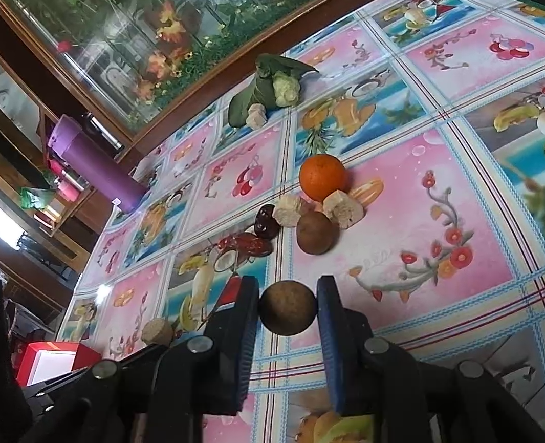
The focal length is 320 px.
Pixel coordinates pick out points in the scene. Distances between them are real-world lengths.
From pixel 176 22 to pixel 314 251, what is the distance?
1294 millimetres

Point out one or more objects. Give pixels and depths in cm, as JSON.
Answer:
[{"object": "patterned tablecloth", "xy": [467, 305], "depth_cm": 11.8}, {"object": "brown round fruit", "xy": [288, 310], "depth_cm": 11.3}]

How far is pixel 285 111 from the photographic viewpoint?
1.241 feet

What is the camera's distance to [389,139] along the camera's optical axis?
8.61 inches

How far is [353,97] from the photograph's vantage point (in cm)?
29.6

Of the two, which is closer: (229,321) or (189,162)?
(229,321)

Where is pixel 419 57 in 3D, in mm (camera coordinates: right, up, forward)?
(149, 167, 265)

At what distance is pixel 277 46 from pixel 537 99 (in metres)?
1.132

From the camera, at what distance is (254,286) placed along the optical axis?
0.374 feet

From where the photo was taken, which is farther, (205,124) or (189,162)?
(205,124)

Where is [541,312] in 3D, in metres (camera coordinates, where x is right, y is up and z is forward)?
(0.110, -0.039, 0.091)

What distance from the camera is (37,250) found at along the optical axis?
3.467 meters

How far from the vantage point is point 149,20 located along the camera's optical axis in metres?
1.077

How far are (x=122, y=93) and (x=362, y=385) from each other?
1.626 metres

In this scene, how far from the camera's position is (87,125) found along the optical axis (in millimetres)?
1441

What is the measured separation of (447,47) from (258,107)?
0.244 m

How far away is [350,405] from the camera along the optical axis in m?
0.066
